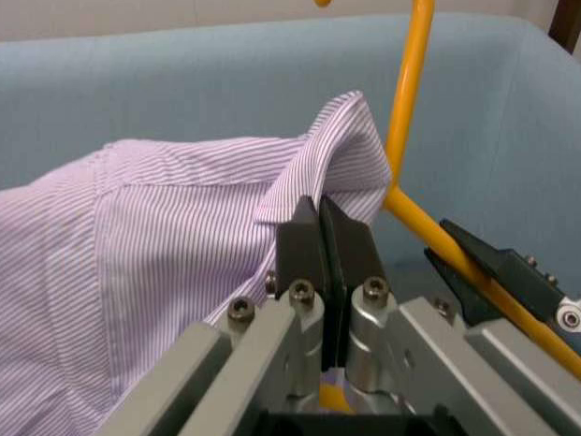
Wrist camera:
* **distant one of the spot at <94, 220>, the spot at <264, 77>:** The spot at <264, 77>.
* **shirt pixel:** <158, 226>
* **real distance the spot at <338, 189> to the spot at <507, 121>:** 621 millimeters.
